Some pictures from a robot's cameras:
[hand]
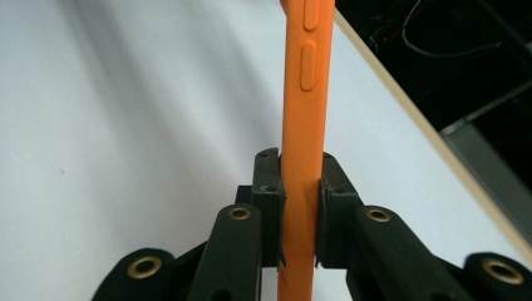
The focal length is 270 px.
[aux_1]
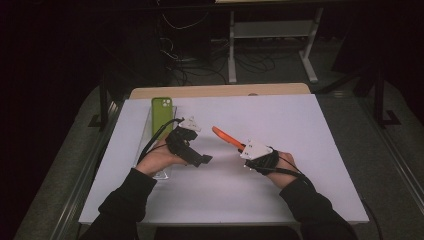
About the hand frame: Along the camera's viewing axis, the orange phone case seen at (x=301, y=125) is 8 cm out.
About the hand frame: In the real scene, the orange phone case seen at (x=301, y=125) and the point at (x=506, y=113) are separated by 180 cm, point to point.
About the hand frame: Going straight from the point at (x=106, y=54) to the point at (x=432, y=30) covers 155 cm.
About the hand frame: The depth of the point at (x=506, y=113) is 139 cm.
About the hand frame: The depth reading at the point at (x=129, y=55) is 19 cm.
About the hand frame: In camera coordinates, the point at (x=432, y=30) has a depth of 132 cm.
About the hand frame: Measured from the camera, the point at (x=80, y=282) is 12 cm away.
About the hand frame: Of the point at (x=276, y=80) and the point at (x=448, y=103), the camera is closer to the point at (x=276, y=80).
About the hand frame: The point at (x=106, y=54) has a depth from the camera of 18 cm.
